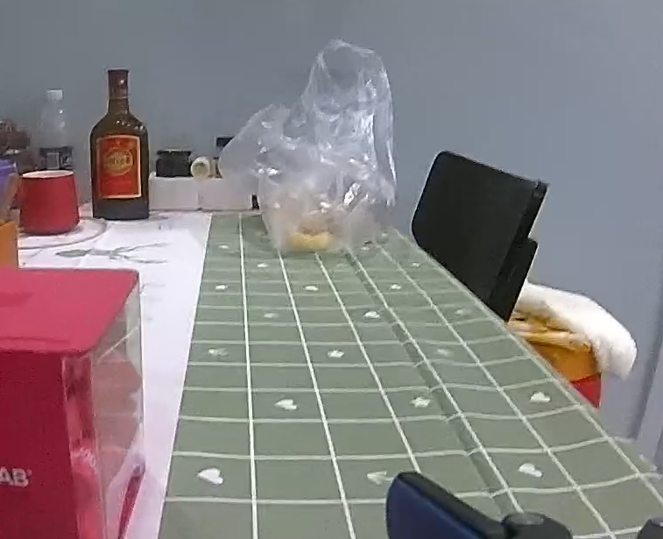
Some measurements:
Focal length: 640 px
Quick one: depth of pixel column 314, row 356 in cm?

54.5

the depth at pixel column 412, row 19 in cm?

122.8

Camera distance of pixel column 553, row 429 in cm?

44.1

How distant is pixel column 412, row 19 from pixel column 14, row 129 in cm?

78.8

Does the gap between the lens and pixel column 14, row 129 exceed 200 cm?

no

